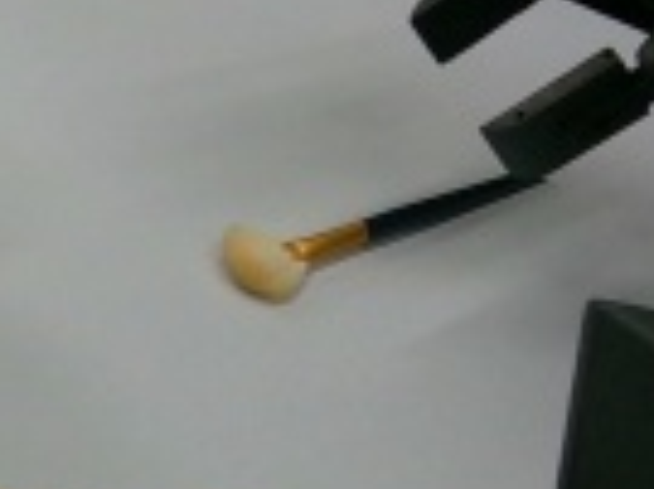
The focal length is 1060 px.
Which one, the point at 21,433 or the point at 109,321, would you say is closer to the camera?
the point at 21,433

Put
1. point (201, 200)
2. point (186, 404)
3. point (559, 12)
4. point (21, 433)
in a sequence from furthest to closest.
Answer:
1. point (559, 12)
2. point (201, 200)
3. point (186, 404)
4. point (21, 433)

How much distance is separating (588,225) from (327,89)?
0.12 m

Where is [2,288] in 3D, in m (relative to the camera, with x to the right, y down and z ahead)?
(-0.090, 0.012, 0.282)

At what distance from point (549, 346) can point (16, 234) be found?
164 mm

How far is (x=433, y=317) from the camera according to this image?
334mm

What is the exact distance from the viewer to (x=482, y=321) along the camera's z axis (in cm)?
34.0

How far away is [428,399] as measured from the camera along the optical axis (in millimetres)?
299

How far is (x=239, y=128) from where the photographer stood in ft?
1.33

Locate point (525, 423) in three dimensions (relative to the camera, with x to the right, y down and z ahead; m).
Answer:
(0.052, 0.049, 0.303)

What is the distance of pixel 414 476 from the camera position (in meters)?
0.27

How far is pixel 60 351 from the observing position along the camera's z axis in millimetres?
268

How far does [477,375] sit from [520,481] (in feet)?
0.14

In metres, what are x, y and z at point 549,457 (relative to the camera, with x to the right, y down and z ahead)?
(0.056, 0.056, 0.294)

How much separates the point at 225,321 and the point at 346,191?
100 millimetres

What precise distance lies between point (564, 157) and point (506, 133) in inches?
0.75

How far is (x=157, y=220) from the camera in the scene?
0.34m

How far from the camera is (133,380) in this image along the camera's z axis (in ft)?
0.88

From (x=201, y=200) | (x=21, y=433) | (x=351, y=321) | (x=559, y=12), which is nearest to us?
(x=21, y=433)

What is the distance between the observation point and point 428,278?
35.3 cm

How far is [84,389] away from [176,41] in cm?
23.7

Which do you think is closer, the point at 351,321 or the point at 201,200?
the point at 351,321

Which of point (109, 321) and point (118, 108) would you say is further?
point (118, 108)
